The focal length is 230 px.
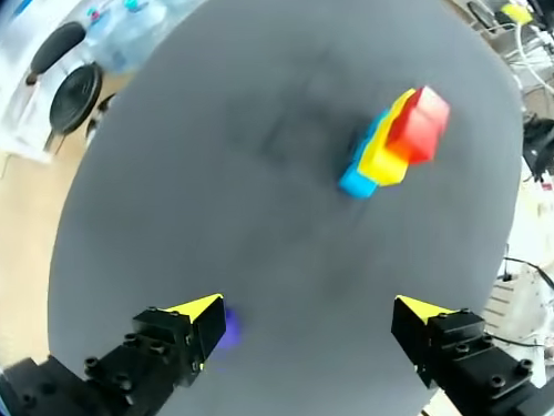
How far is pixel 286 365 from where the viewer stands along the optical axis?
9.40 inches

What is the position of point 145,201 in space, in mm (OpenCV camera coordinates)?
(-149, -8, 234)

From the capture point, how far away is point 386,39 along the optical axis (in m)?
0.27

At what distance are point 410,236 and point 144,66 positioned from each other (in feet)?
1.39

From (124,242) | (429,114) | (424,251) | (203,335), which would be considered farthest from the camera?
(424,251)

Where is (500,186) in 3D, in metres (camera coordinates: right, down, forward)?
(0.409, -0.044, 0.282)

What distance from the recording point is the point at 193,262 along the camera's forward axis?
0.776 feet

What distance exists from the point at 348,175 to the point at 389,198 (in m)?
0.07

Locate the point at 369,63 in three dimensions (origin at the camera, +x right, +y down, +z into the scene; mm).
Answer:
(124, -207, 266)

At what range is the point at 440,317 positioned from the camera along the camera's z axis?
66mm

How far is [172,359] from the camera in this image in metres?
0.06

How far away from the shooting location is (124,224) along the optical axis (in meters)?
0.23

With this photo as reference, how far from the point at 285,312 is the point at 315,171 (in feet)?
0.53

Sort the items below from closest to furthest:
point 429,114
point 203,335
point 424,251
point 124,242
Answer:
point 203,335
point 429,114
point 124,242
point 424,251

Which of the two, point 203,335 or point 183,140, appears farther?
point 183,140

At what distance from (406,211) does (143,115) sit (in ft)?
1.14

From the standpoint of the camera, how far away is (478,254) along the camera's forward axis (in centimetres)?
27.0

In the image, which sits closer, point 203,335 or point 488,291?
point 203,335

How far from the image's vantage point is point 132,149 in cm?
23.4

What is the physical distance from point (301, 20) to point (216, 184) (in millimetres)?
267

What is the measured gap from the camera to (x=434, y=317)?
0.221 ft

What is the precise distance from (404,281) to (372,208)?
0.352ft

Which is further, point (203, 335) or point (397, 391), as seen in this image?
point (397, 391)
